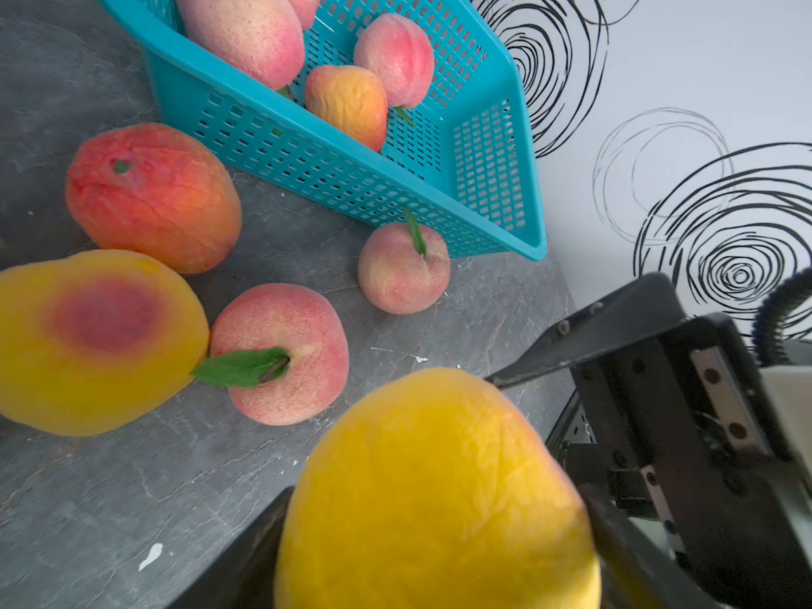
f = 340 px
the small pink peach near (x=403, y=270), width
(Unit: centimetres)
Something like 8 cm.
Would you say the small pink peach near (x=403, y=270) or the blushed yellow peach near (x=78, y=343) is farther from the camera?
That's the small pink peach.
